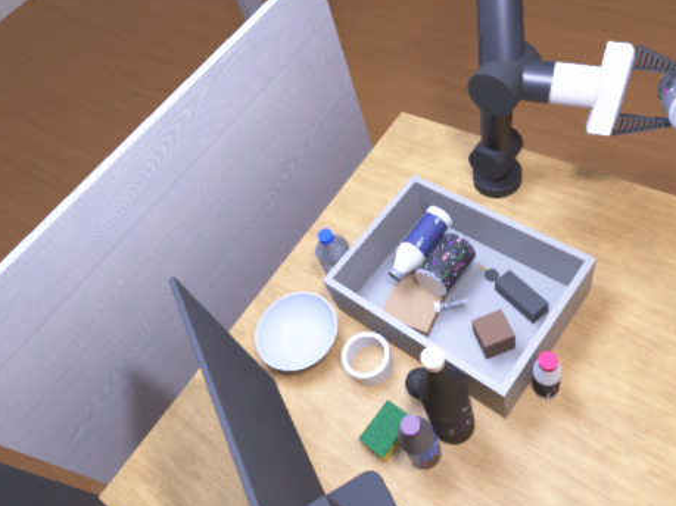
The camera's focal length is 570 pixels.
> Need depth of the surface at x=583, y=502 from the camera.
Approx. 35.5 inches.
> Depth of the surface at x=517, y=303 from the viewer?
Approx. 42.3 inches.
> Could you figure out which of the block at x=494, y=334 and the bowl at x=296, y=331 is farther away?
The bowl.
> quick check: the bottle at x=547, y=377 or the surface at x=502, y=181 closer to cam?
The bottle at x=547, y=377.
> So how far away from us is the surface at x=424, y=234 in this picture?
Approx. 43.9 inches.
